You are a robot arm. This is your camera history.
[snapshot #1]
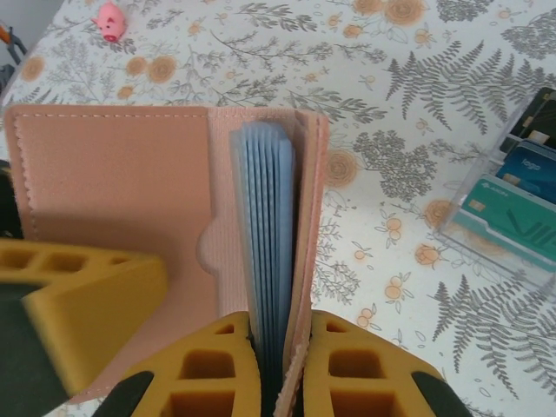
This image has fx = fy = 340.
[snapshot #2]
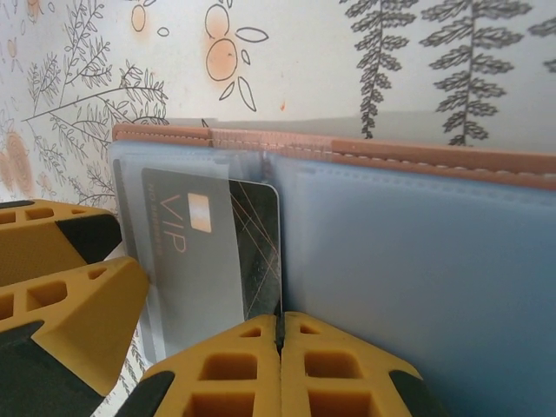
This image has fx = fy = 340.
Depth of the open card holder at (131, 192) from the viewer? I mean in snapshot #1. Its depth is about 111 millimeters.
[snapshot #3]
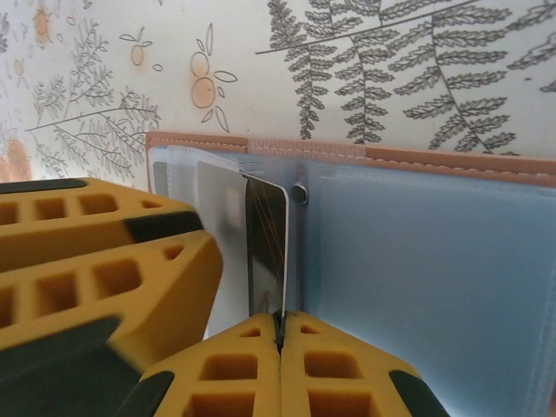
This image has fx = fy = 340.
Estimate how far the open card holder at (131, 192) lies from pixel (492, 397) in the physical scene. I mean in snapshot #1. Just about 305 millimeters.
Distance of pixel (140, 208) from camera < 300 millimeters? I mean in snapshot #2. Yes
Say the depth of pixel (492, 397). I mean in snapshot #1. About 265 millimeters.
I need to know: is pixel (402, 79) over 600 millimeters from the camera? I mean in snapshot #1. No
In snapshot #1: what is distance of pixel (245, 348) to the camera It's roughly 72 millimeters from the lens.
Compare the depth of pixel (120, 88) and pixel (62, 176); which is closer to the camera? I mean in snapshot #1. Pixel (62, 176) is closest.
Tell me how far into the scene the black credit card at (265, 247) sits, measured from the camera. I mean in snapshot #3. 109 millimeters, roughly.
